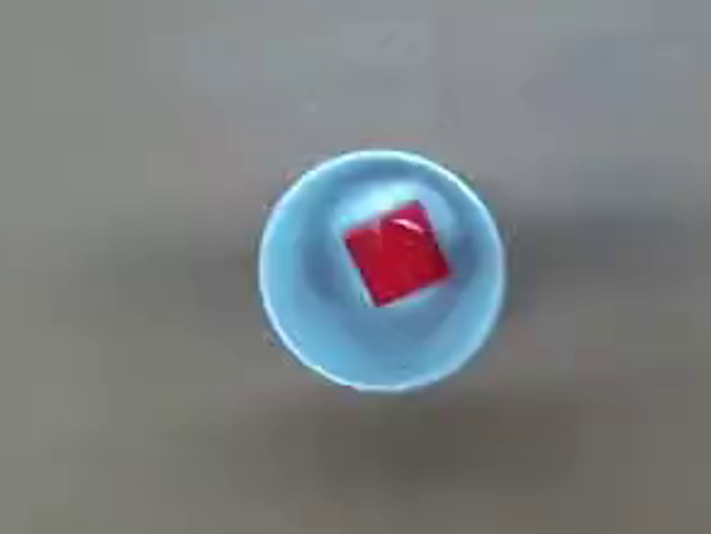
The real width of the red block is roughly 3.1 centimeters.
